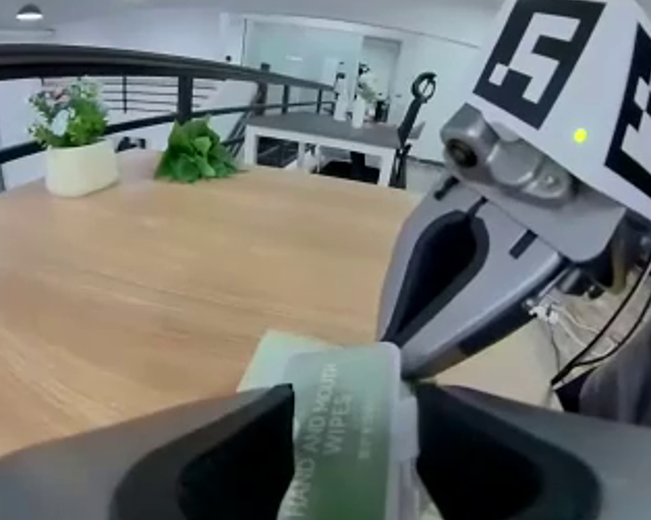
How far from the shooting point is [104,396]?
18.3cm

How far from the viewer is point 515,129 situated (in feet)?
0.333

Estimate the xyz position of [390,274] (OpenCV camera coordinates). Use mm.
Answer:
(37, 9, 176)

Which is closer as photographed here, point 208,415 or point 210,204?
point 208,415

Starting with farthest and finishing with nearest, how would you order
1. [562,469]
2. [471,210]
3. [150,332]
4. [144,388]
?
[150,332] > [144,388] > [471,210] > [562,469]

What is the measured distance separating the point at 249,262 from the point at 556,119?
0.317m

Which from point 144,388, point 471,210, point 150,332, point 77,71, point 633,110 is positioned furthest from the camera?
point 77,71

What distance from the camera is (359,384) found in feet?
0.375

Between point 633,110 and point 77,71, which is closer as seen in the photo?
point 633,110

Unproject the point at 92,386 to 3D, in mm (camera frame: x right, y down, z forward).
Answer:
(-161, 90, 187)

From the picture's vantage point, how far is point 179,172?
54.7 centimetres

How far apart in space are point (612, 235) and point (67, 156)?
63.2cm

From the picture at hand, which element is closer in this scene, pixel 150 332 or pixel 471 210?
pixel 471 210

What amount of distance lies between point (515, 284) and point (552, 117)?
6.7cm

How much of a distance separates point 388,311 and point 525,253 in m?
0.076

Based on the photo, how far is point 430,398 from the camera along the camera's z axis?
93 millimetres

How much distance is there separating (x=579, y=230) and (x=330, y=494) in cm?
13.0

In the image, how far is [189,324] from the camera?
25.5 centimetres

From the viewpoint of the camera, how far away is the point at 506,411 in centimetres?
7.1

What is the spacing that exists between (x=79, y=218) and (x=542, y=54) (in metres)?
0.513

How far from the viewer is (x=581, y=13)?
0.068 m

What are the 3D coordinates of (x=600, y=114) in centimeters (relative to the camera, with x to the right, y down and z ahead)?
(8.6, -4.4, 7.1)

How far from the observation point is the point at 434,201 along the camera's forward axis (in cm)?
16.8
